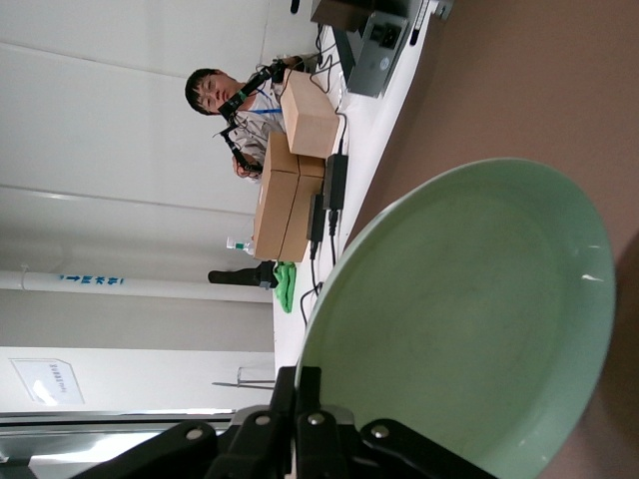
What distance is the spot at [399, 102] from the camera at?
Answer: 522mm.
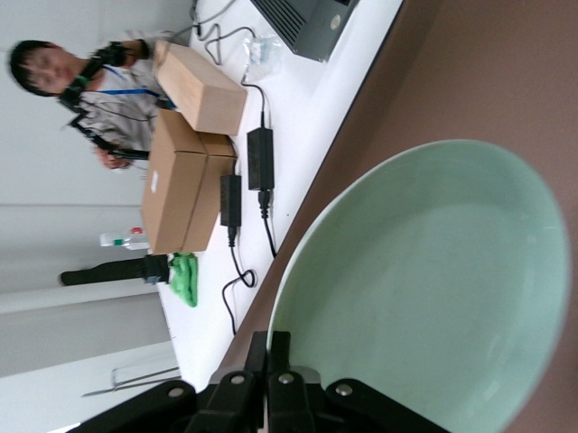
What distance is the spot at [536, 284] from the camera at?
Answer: 189mm.
